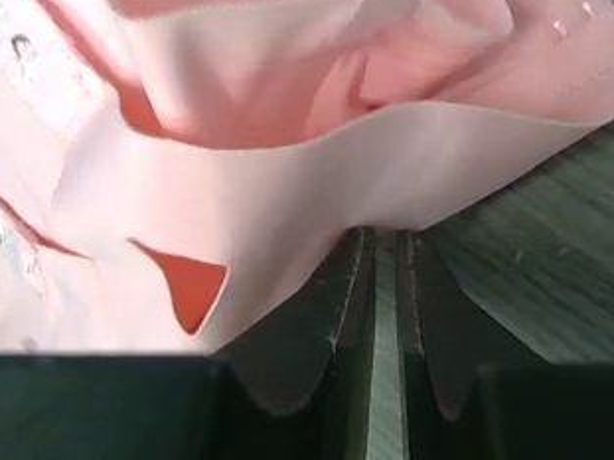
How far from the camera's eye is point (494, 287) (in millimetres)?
145

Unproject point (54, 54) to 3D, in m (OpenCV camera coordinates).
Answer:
(-0.046, -0.033, 0.146)

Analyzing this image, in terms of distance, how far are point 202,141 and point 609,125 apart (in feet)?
0.232

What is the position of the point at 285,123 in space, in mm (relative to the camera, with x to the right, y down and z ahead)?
(-4, -19, 136)

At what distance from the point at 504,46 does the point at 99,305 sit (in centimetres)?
9.8

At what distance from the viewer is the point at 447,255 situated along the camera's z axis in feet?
0.489

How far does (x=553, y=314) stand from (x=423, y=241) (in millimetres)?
28

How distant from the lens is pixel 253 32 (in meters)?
0.128

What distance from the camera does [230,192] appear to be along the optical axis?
0.421 feet

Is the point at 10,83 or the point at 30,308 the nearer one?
the point at 10,83

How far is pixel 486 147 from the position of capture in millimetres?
132

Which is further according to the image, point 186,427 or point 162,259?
point 162,259

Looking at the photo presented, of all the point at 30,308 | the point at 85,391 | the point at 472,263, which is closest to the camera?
the point at 85,391

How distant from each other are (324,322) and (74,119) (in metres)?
0.075

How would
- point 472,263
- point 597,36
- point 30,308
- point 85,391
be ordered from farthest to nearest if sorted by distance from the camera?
point 30,308
point 472,263
point 597,36
point 85,391

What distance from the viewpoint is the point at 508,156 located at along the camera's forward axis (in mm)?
133

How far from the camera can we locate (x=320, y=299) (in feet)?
0.352

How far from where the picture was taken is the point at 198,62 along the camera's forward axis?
0.424ft

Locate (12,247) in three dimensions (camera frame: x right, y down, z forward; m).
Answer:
(-0.070, 0.004, 0.194)

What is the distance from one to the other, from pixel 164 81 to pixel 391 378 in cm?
7.4

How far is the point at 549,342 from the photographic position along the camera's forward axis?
0.141 m

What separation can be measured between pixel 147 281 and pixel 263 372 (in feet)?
0.220

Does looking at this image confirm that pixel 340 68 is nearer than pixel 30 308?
Yes
